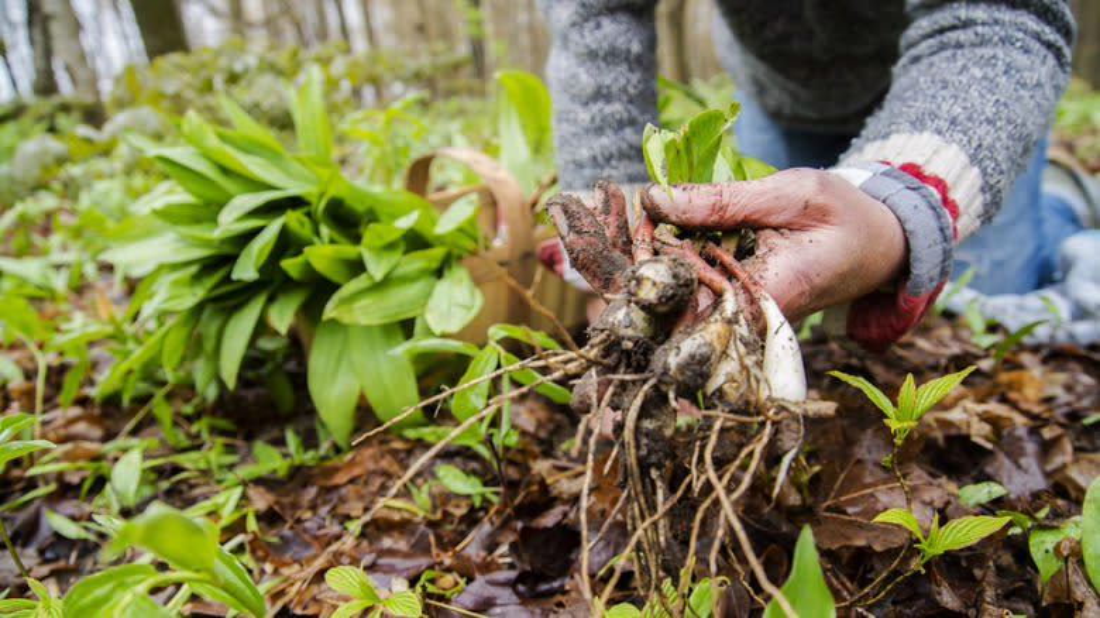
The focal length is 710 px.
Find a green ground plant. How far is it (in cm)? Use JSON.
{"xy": [289, 264], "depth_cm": 50.1}
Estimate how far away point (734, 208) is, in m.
0.340
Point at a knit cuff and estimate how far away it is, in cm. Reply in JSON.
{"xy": [923, 247], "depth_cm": 38.2}
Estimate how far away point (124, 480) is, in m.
0.491
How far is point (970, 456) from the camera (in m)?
0.463
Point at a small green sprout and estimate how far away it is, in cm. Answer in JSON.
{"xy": [906, 398], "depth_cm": 33.8}
